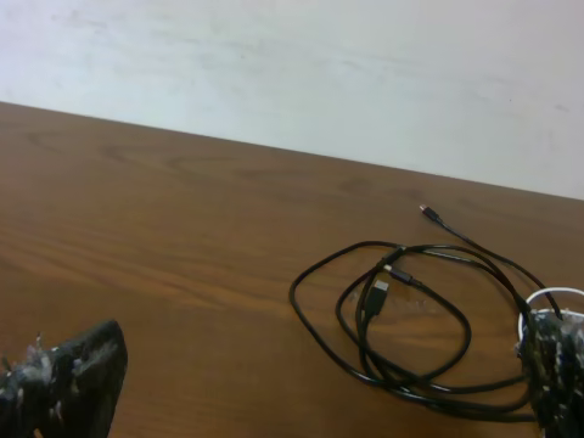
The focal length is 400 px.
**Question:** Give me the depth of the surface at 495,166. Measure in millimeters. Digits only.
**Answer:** 568

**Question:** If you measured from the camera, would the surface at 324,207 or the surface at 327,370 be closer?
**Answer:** surface at 327,370

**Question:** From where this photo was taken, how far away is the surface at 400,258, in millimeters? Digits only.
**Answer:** 407

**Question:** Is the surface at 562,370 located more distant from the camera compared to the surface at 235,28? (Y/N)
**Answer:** N

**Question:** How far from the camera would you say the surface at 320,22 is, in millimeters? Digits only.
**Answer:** 513

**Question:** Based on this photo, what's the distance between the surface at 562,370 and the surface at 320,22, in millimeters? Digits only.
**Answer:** 524

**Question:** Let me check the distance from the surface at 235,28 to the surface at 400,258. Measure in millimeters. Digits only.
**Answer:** 376

